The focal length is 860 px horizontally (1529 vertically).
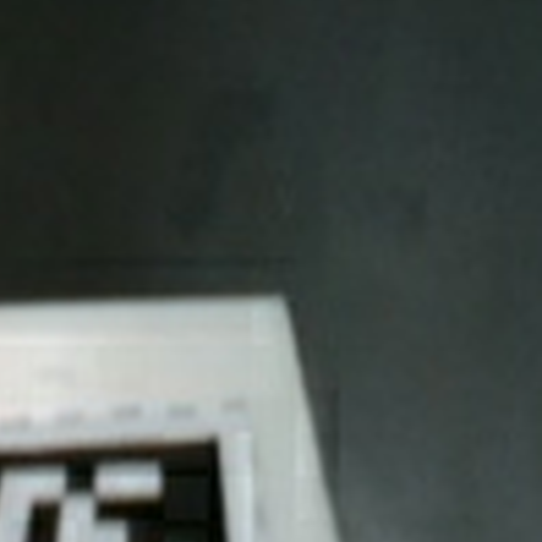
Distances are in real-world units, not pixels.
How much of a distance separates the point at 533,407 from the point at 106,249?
0.247 ft

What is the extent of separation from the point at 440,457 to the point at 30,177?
0.076 m

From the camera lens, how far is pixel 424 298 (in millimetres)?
150

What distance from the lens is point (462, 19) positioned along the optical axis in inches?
5.58

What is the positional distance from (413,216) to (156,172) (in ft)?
0.141

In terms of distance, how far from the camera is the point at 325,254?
146 mm

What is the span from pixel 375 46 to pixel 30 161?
0.186ft

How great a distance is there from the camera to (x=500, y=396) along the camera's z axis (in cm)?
15.5

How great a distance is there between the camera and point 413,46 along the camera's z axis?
0.142 meters

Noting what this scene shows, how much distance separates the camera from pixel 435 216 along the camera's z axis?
0.148 m

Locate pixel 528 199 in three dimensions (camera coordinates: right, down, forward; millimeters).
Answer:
(42, -7, 149)

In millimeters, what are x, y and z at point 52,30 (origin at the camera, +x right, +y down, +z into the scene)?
(-35, -22, 134)

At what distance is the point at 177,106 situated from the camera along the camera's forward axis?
0.455 feet

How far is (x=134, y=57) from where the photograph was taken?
136 millimetres

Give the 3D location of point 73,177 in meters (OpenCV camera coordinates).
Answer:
(-0.032, -0.009, 0.139)

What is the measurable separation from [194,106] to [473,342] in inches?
2.09

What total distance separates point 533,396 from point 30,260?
8.7cm

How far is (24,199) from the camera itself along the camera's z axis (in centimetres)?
13.8
